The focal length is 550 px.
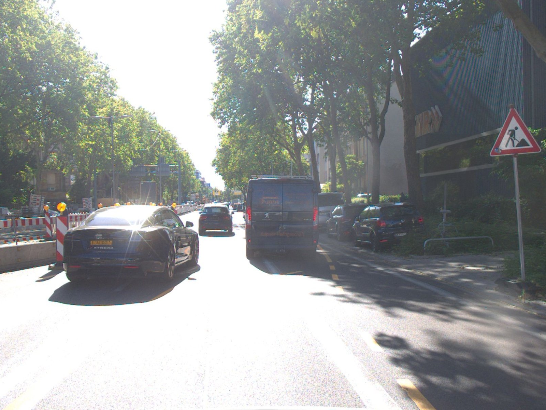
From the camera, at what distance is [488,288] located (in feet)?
32.2

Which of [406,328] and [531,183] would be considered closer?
[406,328]

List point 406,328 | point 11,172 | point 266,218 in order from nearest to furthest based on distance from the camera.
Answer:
1. point 406,328
2. point 266,218
3. point 11,172

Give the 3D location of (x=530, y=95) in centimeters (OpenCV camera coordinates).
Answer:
(1261, -511, 2717)

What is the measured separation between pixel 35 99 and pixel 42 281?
33.2 meters

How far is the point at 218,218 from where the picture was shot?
1053 inches

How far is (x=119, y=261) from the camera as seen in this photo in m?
9.17

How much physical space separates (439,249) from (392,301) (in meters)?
6.88

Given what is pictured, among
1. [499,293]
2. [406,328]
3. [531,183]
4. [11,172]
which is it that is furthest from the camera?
[11,172]

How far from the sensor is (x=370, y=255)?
1675 cm

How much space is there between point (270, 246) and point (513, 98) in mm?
19206

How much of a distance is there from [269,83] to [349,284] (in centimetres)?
2232

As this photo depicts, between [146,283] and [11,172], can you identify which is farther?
[11,172]

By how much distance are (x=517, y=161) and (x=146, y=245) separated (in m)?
19.0

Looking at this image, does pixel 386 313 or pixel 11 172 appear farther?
pixel 11 172

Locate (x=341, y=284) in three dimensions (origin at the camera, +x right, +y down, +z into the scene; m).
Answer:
(1.28, 1.43, 10.41)

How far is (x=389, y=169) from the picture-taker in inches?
2445

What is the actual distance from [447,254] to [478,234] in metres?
1.15

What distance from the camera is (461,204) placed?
1093 inches

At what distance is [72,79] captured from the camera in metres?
46.4

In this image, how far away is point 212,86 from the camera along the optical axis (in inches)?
1984

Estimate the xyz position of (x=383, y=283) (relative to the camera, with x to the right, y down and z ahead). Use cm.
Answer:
(211, 144, 1064)

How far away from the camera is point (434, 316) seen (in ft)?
25.1
